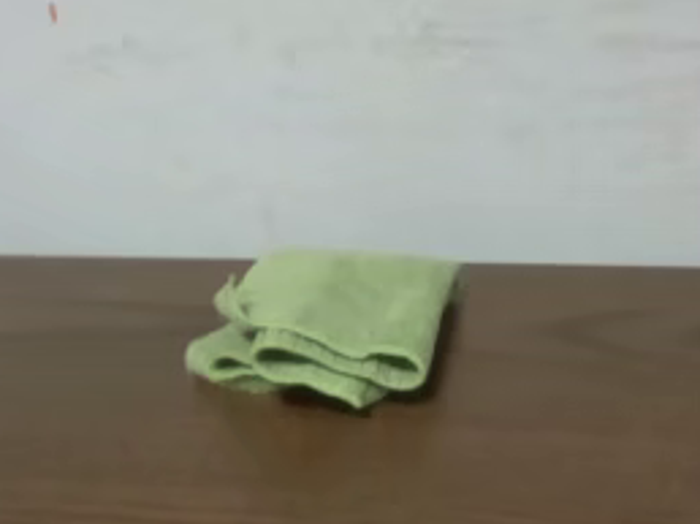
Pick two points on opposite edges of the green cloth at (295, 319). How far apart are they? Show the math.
Real size ≈ 12.4 cm
Opposite edges: (218, 308), (436, 339)
Apparent size = √((436 - 218)² + (339 - 308)²) = 220 px
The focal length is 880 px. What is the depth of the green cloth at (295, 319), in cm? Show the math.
Distance from the camera = focal length · real size / apparent size = 880 · 12.4 / 220 = 49.6 cm
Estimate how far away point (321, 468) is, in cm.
42.8
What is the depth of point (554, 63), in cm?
58.5
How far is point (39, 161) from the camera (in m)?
0.682
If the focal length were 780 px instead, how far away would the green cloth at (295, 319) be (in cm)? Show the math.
Distance from the camera = focal length · real size / apparent size = 780 · 12.4 / 220 = 44.0 cm
